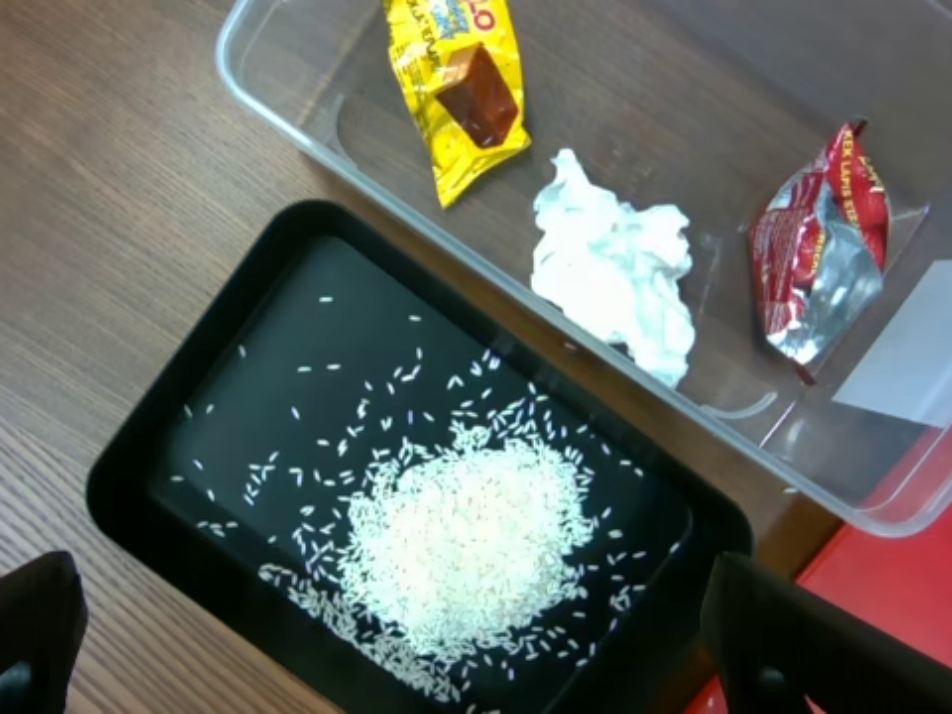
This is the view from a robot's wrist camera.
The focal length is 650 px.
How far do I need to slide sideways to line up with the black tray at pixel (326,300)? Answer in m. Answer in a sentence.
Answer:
Lining my fingers up with the black tray at pixel (326,300) takes a sideways move of 0.038 m to the left.
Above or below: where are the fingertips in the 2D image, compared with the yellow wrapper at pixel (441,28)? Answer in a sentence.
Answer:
The fingertips appear below the yellow wrapper at pixel (441,28) in the 2D image.
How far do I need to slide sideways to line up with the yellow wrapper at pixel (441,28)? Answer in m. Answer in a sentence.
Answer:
Lining my fingers up with the yellow wrapper at pixel (441,28) takes a sideways move of 0.017 m to the right.
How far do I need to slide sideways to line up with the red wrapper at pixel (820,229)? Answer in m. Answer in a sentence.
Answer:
Lining my fingers up with the red wrapper at pixel (820,229) takes a sideways move of 0.182 m to the right.
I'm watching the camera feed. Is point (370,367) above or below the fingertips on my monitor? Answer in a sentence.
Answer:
In the picture, point (370,367) is above the fingertips.
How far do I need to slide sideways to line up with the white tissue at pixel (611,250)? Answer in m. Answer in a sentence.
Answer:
Lining my fingers up with the white tissue at pixel (611,250) takes a sideways move of 0.097 m to the right.
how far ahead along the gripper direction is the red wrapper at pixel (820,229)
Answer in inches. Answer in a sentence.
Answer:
Ignoring sideways offset, the red wrapper at pixel (820,229) is ahead of the fingertips along the gripper's pointing direction by 8.0 in.
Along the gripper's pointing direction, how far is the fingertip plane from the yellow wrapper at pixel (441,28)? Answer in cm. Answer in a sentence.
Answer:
Along the tool axis, the yellow wrapper at pixel (441,28) sits beyond the tool tip by 23.4 cm.
